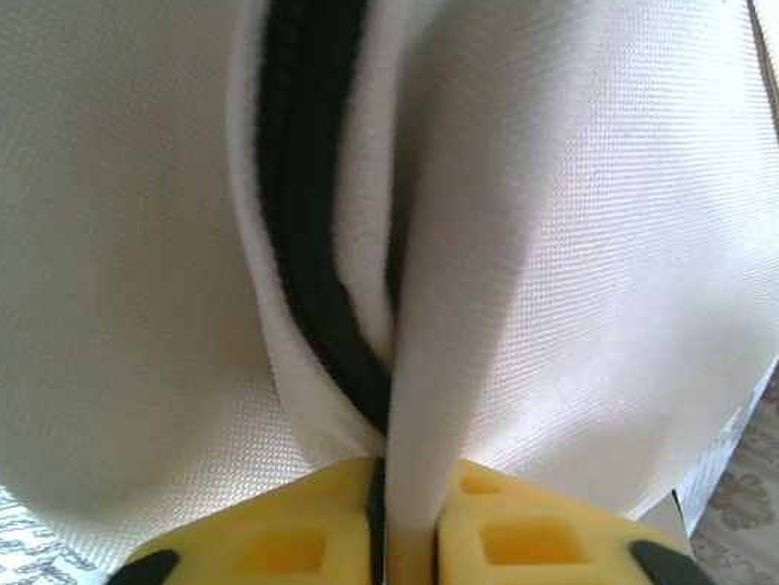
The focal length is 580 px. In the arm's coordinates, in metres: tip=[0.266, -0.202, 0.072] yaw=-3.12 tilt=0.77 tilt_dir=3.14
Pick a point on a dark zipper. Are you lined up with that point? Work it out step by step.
Dark zipper: at (309, 136)
Where the gripper would land if it went straight down: (363, 451)
Gap right in the picture ≈ 0.001 m
Gap up in the picture ≈ 0.053 m
Picture right, in the arm's axes = (cos(yaw), sin(yaw)) = (cos(-3.12), sin(-3.12)) = (-1.000, -0.022)
Picture up, in the arm's axes = (-sin(yaw), cos(yaw)) = (0.022, -1.000)
Move = gap right * picture right + gap up * picture up = 0.001 * (-1.000, -0.022) + 0.053 * (0.022, -1.000) = (0.000, -0.053) m
Target = tip + move = (0.266, -0.202) + (0.000, -0.053) = (0.266, -0.255) m
Distance to move = sqrt(0.000^2 + (-0.053)^2) = 0.053 m
Lined up (within 0.02 m)? 0.053 >= 0.02, so no
